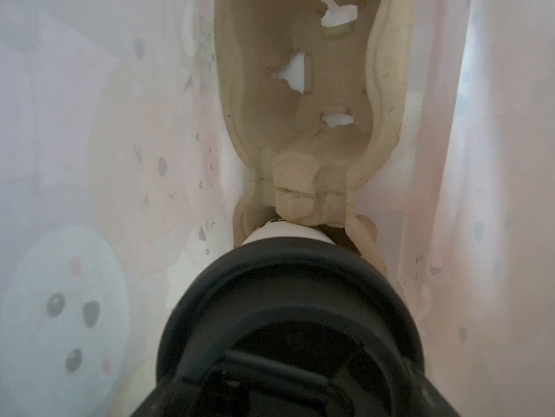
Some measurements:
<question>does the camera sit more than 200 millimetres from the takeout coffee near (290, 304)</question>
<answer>no</answer>
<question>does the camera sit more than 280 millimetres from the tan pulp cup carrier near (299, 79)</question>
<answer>no</answer>
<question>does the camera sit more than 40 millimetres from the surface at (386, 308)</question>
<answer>yes</answer>
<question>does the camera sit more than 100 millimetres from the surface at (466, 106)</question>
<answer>yes</answer>
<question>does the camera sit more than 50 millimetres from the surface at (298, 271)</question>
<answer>yes</answer>
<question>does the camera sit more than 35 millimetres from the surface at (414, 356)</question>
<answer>yes</answer>
